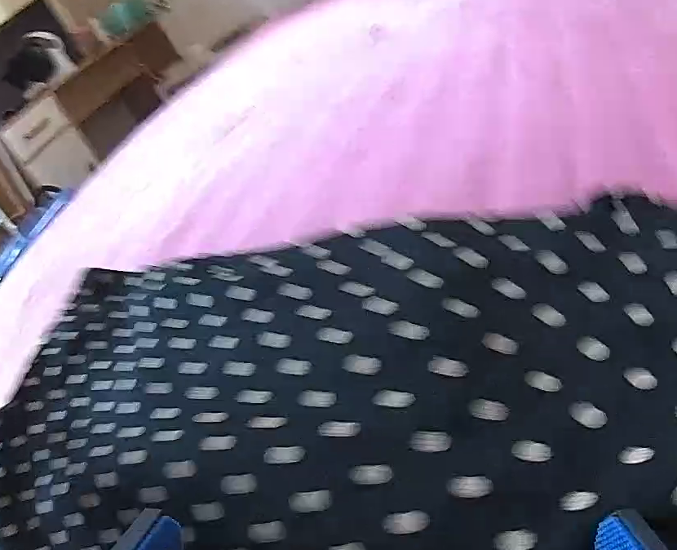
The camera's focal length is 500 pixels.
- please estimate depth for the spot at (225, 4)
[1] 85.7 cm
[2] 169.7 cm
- 2
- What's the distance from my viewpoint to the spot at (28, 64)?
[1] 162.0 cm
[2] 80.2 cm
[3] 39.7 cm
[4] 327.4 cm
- 1
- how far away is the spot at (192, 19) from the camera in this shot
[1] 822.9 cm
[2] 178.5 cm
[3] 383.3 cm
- 2
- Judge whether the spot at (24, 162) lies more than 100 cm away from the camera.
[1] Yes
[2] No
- 1
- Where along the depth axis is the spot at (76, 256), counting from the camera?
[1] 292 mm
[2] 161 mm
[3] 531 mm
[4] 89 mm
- 3
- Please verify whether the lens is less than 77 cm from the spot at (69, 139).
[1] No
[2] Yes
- 1
